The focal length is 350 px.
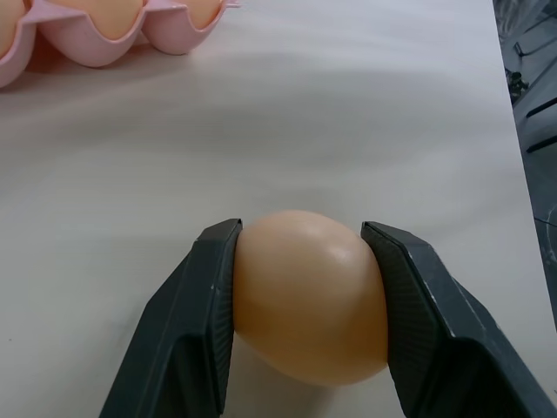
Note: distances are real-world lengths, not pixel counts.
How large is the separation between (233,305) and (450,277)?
4.8cm

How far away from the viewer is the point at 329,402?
0.087m

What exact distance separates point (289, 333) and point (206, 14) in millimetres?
174

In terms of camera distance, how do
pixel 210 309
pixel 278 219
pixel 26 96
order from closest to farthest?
pixel 210 309, pixel 278 219, pixel 26 96

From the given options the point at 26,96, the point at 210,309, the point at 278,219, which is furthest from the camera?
the point at 26,96

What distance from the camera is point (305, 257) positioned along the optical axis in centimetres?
8.0

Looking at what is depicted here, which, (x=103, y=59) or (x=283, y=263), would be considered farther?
(x=103, y=59)

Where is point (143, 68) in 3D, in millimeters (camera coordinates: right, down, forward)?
(-70, -75, 179)

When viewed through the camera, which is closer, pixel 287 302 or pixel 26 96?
pixel 287 302

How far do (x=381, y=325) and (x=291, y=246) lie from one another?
0.089 feet

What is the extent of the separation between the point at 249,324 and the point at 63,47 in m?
0.149

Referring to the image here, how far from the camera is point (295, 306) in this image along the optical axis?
7.5 centimetres

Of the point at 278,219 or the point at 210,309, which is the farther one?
the point at 278,219

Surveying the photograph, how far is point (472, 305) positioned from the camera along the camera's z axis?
6.2 cm

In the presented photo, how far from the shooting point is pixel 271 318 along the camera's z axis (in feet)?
0.251

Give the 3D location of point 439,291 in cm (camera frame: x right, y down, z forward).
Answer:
(3.1, 1.5, 6.4)

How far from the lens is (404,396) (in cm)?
6.8

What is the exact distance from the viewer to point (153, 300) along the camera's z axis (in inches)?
2.56

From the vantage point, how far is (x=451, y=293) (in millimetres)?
64

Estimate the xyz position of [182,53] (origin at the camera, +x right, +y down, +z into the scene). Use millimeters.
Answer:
(-52, -87, 189)

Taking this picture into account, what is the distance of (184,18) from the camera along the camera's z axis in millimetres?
170

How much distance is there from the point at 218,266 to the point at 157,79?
0.140m

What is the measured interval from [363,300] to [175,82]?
6.00 inches
